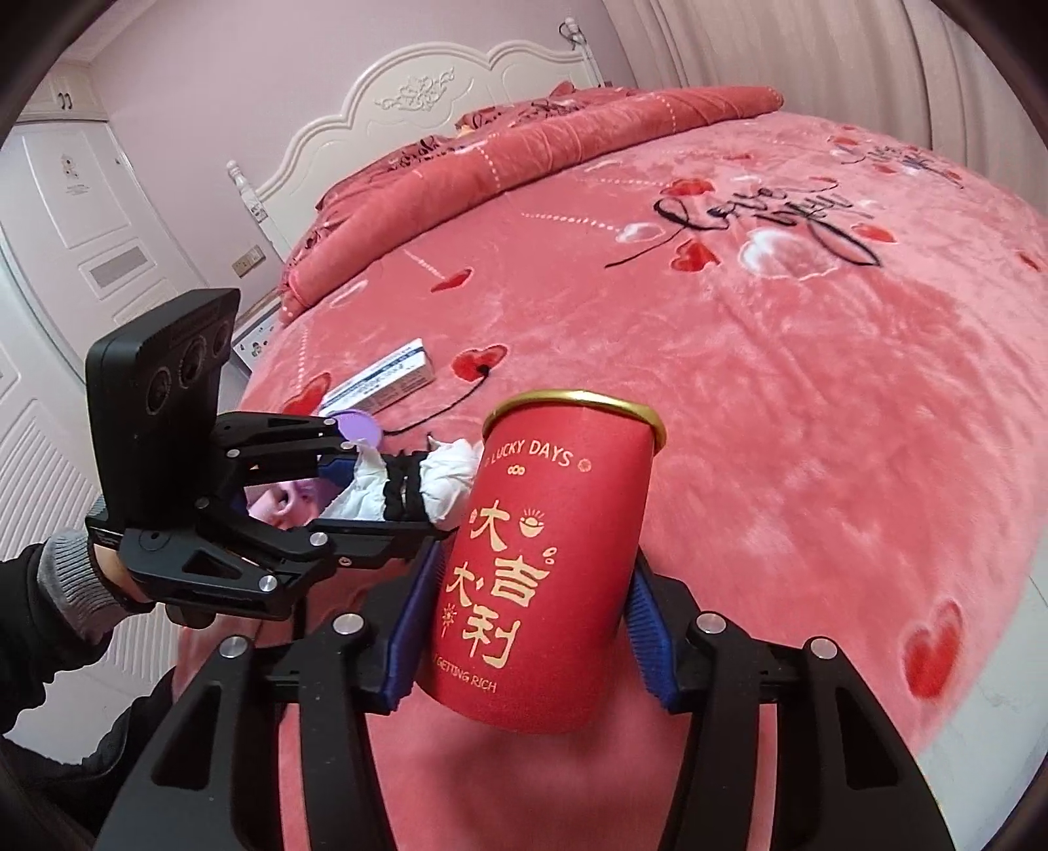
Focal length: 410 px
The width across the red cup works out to 0.045 meters.
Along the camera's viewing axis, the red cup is 0.087 meters out.
